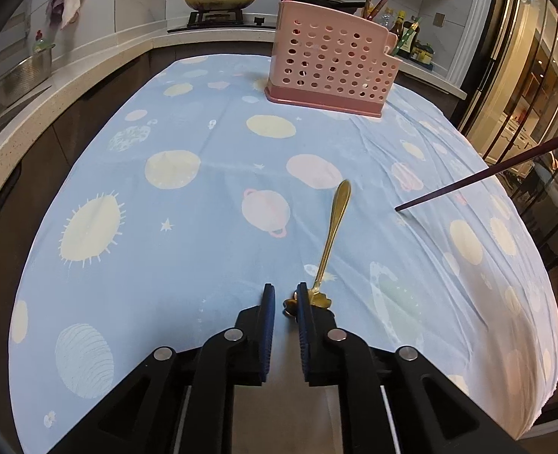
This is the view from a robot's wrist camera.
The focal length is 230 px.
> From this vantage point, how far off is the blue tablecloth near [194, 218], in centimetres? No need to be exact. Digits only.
15
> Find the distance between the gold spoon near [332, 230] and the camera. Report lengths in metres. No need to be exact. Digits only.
0.16
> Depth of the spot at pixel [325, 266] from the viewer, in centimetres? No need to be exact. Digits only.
14
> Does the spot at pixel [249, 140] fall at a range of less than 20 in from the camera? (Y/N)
Y.
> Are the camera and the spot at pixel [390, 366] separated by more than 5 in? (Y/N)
N.
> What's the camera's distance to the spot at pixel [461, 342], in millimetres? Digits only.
116
